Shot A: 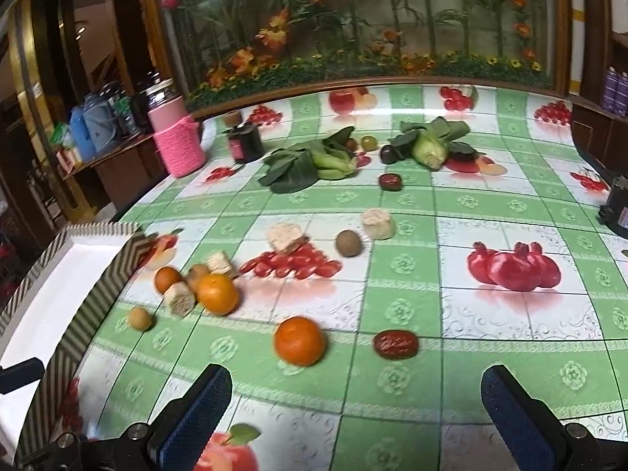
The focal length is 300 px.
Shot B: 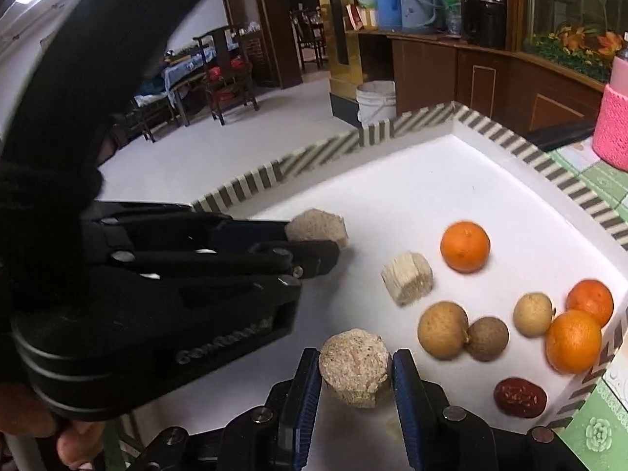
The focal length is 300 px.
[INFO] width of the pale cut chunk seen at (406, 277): 2.6 cm
